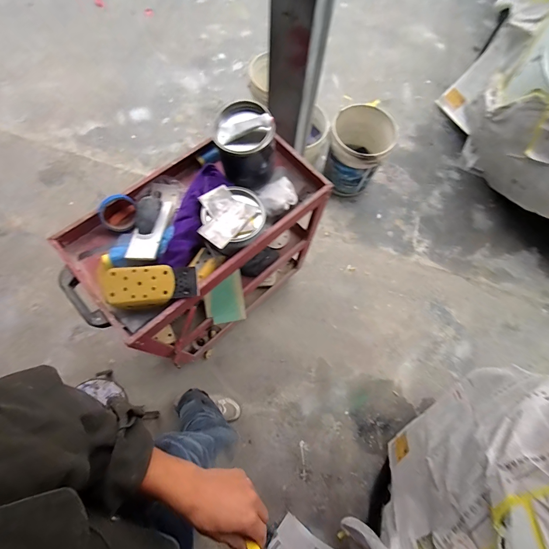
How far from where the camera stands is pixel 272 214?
0.81m

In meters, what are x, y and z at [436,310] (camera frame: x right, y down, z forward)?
(0.784, 0.173, 1.474)

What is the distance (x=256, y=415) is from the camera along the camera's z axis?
1318 mm

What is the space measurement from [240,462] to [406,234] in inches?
53.29

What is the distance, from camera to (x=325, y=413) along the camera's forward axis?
1.32 metres

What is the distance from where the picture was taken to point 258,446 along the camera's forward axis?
4.163ft

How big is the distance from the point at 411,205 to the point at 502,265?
1.804 ft

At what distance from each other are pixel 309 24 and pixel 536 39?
119.4 cm

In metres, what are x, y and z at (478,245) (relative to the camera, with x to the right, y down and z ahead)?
(1.086, -0.152, 1.613)

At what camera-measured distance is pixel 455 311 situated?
1477 mm

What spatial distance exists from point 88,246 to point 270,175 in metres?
0.54

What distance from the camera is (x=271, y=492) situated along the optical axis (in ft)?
3.92

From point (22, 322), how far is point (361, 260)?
1.65 m

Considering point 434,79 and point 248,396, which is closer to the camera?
point 248,396

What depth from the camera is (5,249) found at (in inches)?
60.96

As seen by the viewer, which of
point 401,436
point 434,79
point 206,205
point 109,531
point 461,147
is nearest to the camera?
point 109,531

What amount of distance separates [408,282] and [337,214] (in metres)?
0.53

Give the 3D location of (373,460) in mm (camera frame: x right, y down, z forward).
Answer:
(404, 761, 1240)

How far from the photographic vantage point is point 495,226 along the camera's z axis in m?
1.66

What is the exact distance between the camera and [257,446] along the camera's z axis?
1269 mm

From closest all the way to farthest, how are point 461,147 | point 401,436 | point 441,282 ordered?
point 401,436 < point 441,282 < point 461,147

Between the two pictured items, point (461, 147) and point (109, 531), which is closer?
point (109, 531)

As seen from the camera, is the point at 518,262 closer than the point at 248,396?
No
